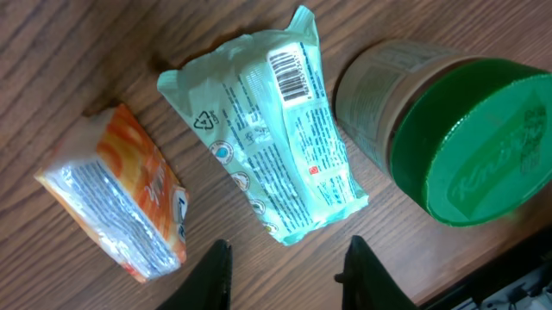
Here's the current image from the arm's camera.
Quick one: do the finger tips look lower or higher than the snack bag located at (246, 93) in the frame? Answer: In the frame, the finger tips appear lower than the snack bag located at (246, 93).
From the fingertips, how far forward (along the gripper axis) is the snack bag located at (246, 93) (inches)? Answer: Roughly 2.4 inches.
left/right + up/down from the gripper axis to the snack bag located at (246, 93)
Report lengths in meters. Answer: It's 0.014 meters to the left and 0.040 meters up in the gripper's frame.
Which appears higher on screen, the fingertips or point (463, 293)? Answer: In the photo, the fingertips appear higher than point (463, 293).
